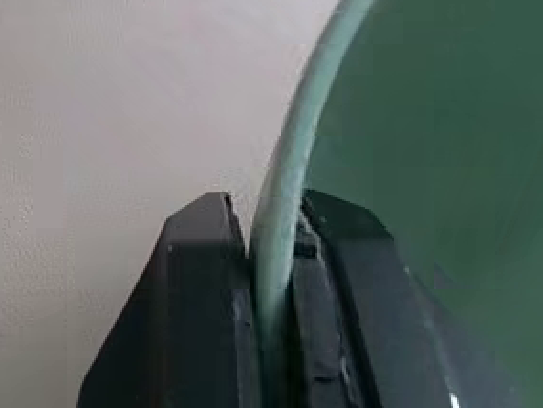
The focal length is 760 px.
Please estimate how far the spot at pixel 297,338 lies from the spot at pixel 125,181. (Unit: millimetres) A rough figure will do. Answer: 69 millimetres
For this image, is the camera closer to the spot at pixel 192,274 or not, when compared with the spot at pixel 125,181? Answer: Yes
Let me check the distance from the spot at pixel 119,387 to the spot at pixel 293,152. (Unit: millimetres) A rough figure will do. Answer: 28 millimetres
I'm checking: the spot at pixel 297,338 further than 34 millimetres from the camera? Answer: Yes
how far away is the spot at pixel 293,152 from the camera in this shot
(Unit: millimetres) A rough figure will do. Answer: 75 millimetres
